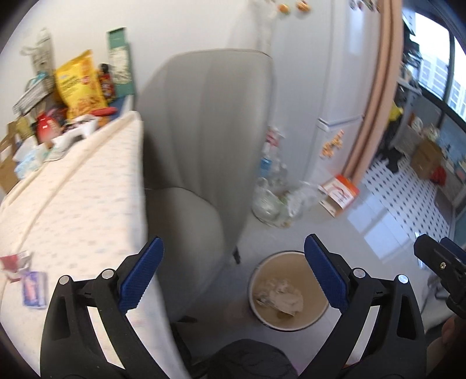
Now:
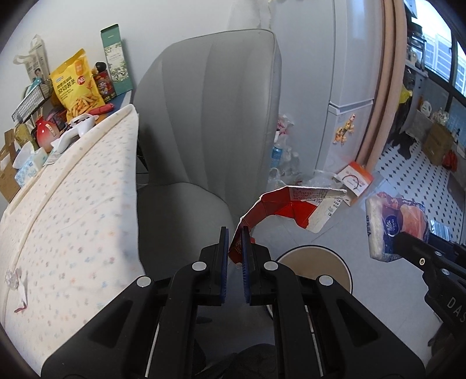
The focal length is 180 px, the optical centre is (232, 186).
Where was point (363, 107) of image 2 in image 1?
[352, 124]
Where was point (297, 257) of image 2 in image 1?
[279, 261]
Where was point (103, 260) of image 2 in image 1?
[115, 252]
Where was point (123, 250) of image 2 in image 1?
[133, 244]
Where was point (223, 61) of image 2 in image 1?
[222, 79]
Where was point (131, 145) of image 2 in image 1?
[136, 151]
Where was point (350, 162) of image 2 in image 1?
[336, 175]
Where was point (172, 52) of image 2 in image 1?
[175, 64]
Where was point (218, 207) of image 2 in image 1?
[208, 212]
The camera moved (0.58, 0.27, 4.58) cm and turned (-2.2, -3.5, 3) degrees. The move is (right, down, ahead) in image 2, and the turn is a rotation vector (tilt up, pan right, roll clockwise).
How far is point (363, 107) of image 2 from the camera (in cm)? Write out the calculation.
Same point in image 1: (352, 124)
Lens distortion: too large to triangulate
Estimated depth ≈ 71.0 cm
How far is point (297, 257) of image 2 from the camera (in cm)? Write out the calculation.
Same point in image 1: (279, 261)
Lens distortion: too large to triangulate
Estimated depth ≈ 46.7 cm
